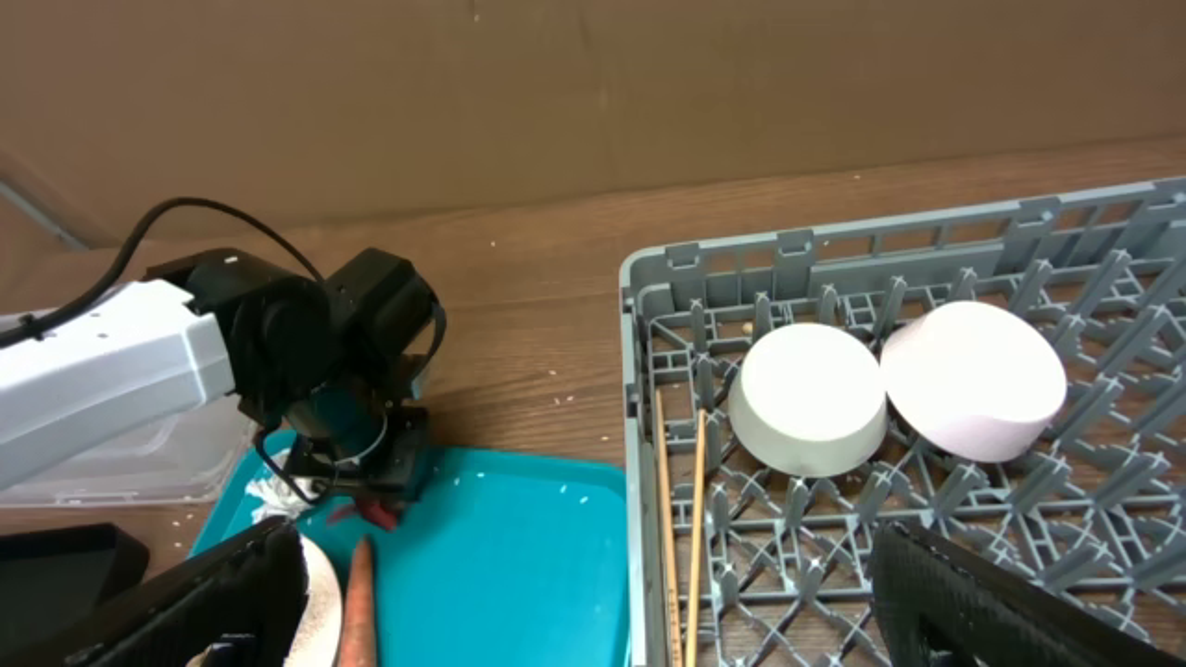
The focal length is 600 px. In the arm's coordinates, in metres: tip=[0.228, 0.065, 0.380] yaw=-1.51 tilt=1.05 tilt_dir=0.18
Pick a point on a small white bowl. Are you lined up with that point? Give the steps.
Small white bowl: pixel (808, 390)
Going straight down, the gripper lands: below the picture
Gap right in the picture: about 0.098 m
Gap up in the picture: about 0.187 m
Picture right, in the arm's axes = (cos(yaw), sin(yaw)) = (cos(-1.51), sin(-1.51)) = (0.061, -0.998)
Picture up, in the arm's axes = (-sin(yaw), cos(yaw)) = (0.998, 0.061)
Move = gap right * picture right + gap up * picture up = 0.098 * (0.061, -0.998) + 0.187 * (0.998, 0.061) = (0.193, -0.086) m
Target = tip + move = (0.228, 0.065) + (0.193, -0.086) = (0.421, -0.021) m
Length of the move = sqrt(0.193^2 + (-0.086)^2) = 0.211 m
Lined up (within 0.02 m)? 0.211 >= 0.02, so no
